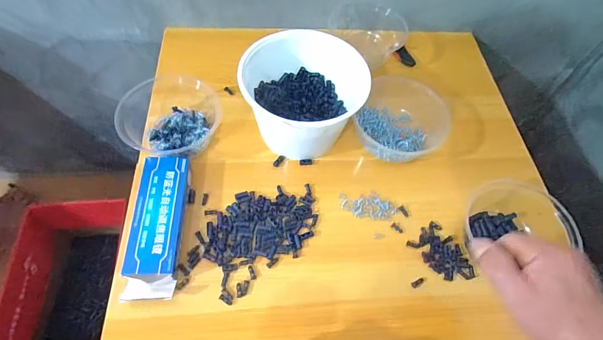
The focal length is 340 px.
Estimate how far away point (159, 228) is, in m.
0.41
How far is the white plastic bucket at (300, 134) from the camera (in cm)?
48.7
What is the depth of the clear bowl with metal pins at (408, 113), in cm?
50.9
